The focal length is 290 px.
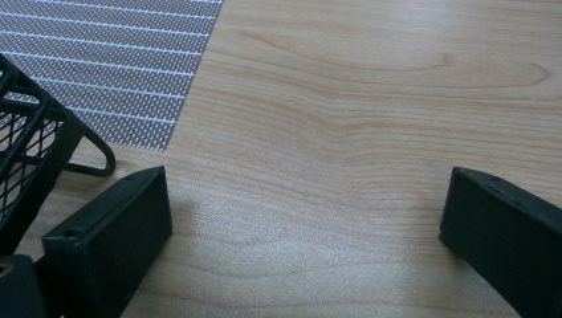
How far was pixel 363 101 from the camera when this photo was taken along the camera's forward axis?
0.394ft

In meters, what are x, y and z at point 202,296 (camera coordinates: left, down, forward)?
(0.024, 0.042, 0.088)

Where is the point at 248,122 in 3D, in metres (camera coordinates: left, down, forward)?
(0.012, -0.015, 0.115)

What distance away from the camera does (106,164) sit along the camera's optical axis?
0.103 m

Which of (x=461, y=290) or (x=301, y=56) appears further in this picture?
(x=301, y=56)

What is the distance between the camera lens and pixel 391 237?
9.5cm

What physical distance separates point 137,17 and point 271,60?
0.242ft

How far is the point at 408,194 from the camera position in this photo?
0.102 meters

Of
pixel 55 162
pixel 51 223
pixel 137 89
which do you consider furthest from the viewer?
pixel 137 89

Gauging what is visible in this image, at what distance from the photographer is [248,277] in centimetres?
9.0

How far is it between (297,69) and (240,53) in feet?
0.091

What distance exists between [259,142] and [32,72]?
109 millimetres

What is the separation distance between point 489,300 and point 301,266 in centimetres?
5.8

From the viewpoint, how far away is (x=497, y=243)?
0.225 feet

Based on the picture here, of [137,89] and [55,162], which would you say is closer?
[55,162]

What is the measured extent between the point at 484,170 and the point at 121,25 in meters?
0.173

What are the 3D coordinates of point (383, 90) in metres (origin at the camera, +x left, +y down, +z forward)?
(-0.045, -0.029, 0.123)

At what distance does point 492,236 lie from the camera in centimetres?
7.0

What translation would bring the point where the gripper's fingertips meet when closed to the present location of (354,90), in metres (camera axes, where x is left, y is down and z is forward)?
(-0.023, -0.038, 0.010)

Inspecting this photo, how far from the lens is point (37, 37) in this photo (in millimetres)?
137

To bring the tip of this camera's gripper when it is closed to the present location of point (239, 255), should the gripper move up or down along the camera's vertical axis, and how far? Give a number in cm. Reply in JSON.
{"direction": "down", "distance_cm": 2.3}

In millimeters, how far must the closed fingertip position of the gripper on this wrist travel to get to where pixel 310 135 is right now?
18

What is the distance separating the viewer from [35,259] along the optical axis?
0.282 ft

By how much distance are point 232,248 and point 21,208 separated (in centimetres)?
5.5

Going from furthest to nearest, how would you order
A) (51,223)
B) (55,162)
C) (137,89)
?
1. (137,89)
2. (51,223)
3. (55,162)

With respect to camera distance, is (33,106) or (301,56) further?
(301,56)

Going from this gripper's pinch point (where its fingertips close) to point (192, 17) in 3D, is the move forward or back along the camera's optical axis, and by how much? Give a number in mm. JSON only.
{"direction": "forward", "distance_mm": 31}
